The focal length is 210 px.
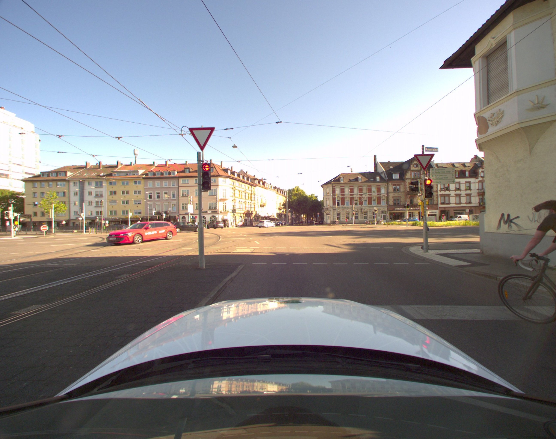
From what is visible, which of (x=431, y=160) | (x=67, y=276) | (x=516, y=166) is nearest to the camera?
(x=67, y=276)

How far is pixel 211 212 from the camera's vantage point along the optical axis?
190 ft

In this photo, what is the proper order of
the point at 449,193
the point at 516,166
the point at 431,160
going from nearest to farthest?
the point at 516,166
the point at 431,160
the point at 449,193

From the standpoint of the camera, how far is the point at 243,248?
10458mm

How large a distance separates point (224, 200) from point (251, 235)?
41.8 metres

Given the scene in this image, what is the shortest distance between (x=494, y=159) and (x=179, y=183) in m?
63.2

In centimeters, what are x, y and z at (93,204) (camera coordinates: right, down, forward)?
(-5302, -374, 5853)

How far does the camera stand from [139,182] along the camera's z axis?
2453 inches

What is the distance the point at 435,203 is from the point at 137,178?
8230cm

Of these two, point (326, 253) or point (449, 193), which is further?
point (449, 193)

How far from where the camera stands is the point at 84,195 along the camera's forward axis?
58.6 m

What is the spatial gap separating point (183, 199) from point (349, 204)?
46379 mm

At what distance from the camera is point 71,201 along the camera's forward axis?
58.7m

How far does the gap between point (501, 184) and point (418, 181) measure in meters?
2.49

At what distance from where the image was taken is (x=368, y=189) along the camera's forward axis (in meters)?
57.5

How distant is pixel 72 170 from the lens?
62.8 meters

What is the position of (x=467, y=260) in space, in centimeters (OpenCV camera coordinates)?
(621, 141, 697)

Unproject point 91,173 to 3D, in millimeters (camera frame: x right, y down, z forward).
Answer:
(-55443, -12878, 60566)

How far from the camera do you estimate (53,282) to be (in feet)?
16.7

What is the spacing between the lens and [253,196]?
75.7 metres

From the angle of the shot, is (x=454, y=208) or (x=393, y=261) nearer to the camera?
(x=393, y=261)

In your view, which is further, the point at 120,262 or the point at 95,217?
the point at 95,217

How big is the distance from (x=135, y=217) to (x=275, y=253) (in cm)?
6247
